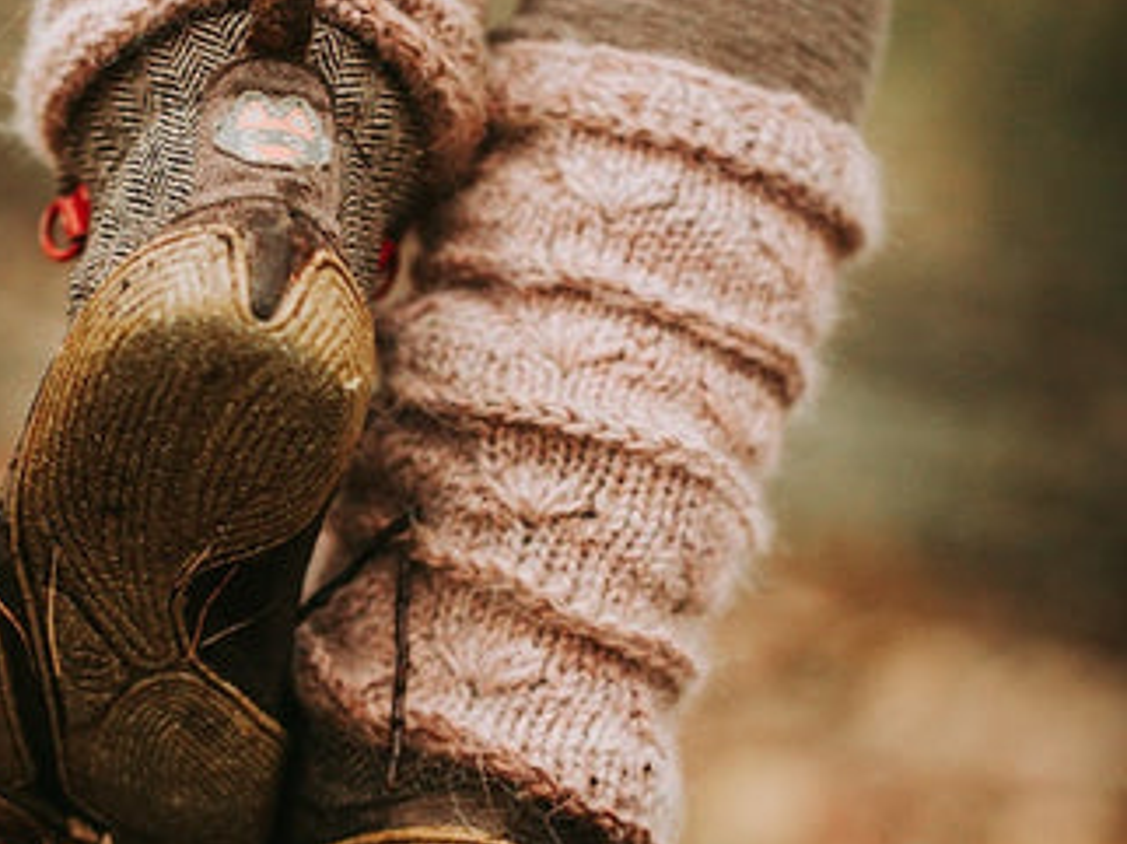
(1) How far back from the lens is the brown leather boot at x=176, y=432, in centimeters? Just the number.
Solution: 58.2
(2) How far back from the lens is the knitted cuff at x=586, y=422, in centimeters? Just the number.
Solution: 64.9
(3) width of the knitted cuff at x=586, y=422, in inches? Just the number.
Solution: 4.1
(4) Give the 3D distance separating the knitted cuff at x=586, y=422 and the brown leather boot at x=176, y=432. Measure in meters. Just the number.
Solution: 0.122
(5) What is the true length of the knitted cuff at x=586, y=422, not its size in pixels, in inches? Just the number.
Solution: 7.7
